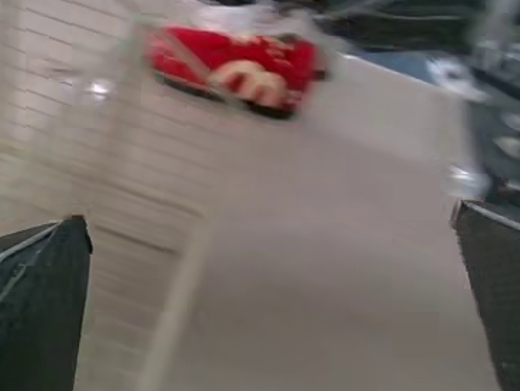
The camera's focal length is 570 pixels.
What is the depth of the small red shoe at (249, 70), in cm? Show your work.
True span ~ 15.9 cm
Edge pixels: (150, 51), (310, 83)
Span in the image = sqrt((310 - 150)**2 + (83 - 51)**2) = 163 px
Depth = focal length * true span / span in the image = 570 * 15.9 / 163 = 55.6 cm
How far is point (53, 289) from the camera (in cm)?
8.1
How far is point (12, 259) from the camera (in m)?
0.074
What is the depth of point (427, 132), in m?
0.614
